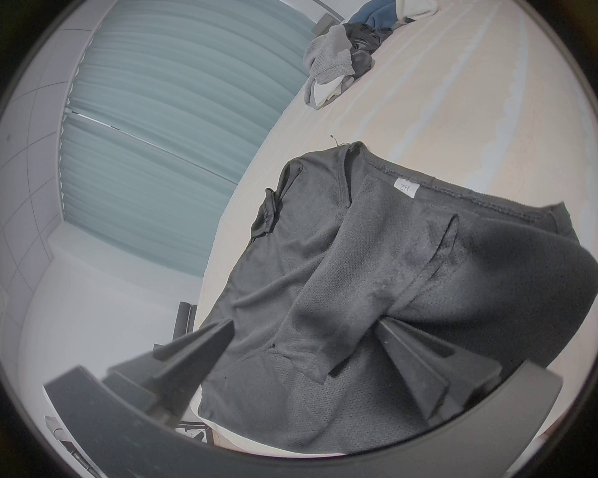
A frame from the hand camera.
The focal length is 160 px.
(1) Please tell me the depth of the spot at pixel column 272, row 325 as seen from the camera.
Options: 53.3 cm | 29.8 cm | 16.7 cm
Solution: 16.7 cm
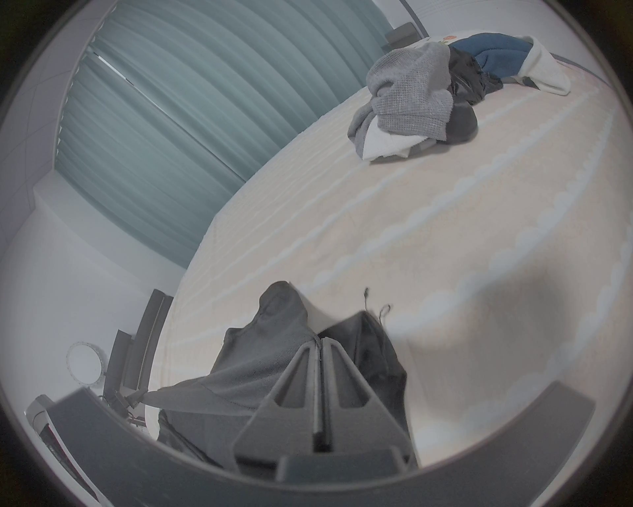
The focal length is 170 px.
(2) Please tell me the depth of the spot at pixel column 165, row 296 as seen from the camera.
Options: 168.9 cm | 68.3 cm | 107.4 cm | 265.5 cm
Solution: 168.9 cm
